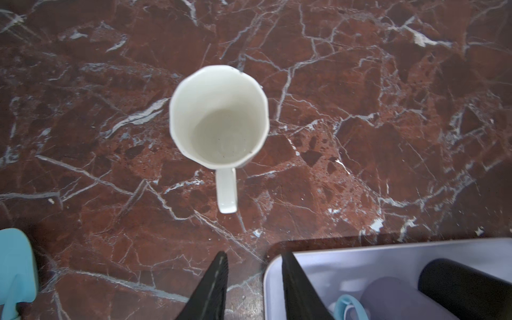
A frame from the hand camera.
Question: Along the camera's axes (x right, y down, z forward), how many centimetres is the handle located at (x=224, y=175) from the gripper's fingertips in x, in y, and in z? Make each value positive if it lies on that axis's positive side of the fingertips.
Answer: (-2.5, -3.8, 6.1)

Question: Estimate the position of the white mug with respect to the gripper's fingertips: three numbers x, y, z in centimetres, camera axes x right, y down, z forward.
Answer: (-3.1, -11.4, 10.6)

